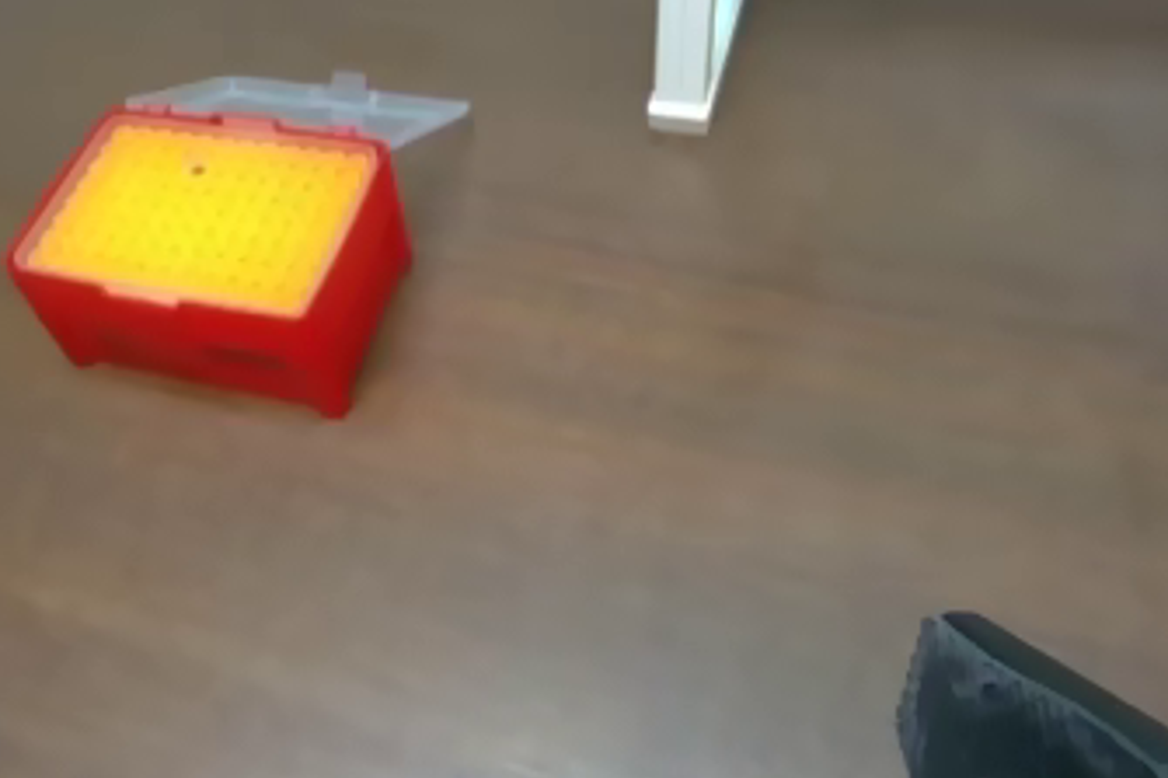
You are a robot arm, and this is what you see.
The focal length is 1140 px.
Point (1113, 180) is 0 cm above the table.
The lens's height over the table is 34 cm.
